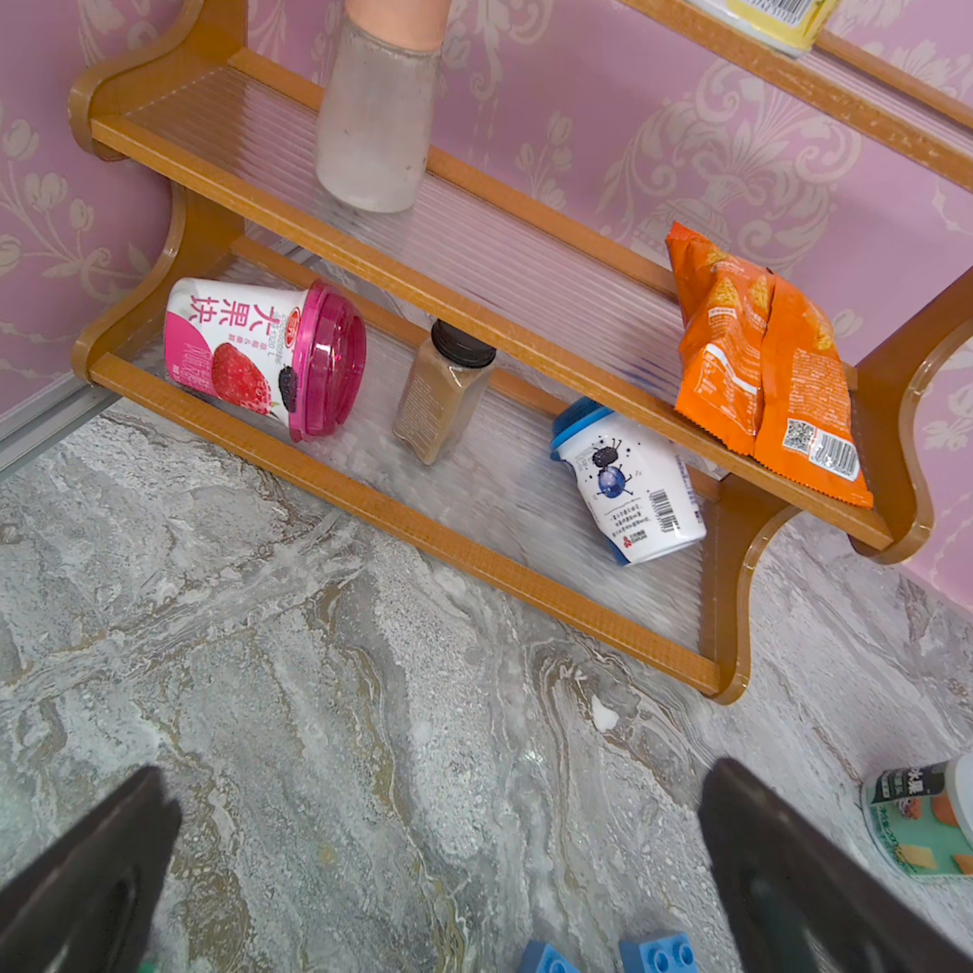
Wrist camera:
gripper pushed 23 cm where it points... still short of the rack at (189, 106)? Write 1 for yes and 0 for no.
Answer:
1
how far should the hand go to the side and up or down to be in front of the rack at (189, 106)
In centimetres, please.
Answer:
left 14.8 / up 12.6
